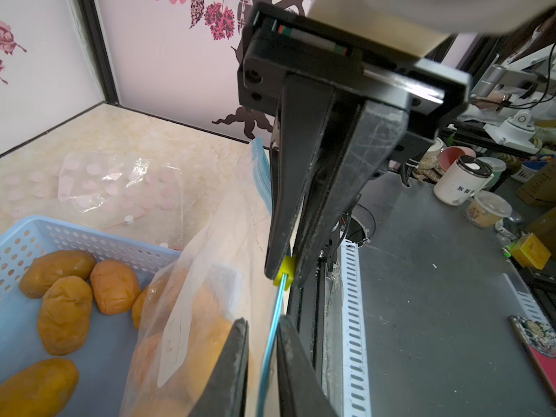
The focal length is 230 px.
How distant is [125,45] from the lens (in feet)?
2.25

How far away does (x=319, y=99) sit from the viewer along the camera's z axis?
9.4 centimetres

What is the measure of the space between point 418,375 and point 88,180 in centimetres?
68.3

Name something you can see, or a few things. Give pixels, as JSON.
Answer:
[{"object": "clear zipper bag", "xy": [197, 307]}]

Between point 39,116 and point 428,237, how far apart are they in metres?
1.08

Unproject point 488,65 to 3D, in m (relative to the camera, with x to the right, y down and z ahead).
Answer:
(0.486, -0.312, 0.571)

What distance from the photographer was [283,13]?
0.10m

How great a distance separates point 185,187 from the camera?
1.784ft

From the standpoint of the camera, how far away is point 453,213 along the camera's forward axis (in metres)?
0.70

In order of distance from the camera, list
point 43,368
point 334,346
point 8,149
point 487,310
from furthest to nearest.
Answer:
point 8,149
point 487,310
point 334,346
point 43,368

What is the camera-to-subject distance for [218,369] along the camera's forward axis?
69 millimetres

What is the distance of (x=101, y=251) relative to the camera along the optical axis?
1.151 ft

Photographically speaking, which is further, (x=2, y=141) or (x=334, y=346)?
(x=2, y=141)

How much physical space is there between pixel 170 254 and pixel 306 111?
0.31 m

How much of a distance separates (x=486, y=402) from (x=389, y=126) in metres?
0.49

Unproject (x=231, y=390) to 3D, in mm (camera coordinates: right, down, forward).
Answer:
(-13, 45, 63)

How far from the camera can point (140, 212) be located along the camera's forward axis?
0.47 m

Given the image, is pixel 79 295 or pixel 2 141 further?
pixel 2 141
